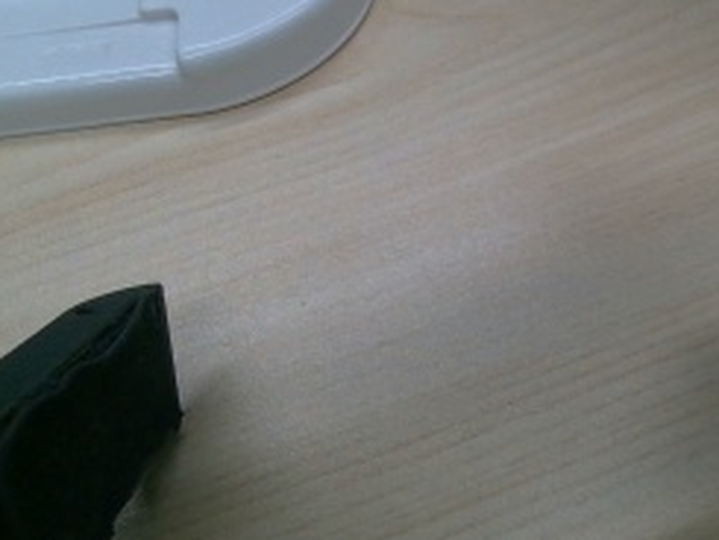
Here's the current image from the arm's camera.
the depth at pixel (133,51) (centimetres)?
12.9 centimetres, roughly.

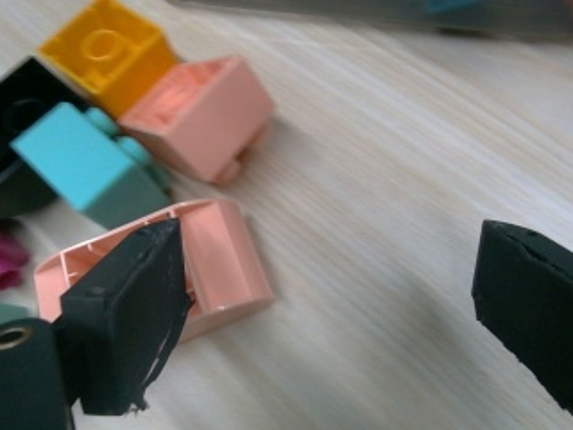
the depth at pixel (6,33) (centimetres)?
16.8 centimetres, roughly.

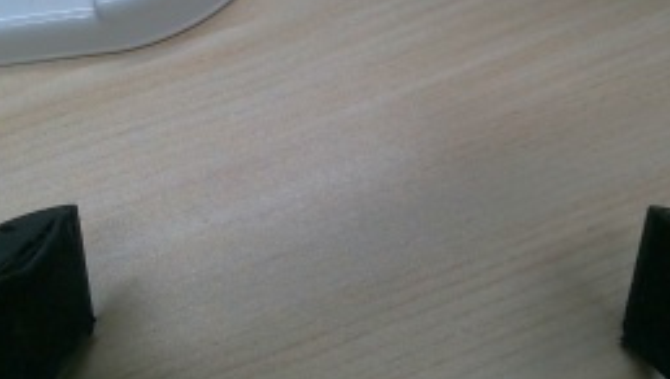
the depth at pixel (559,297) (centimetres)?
10.5 centimetres, roughly.

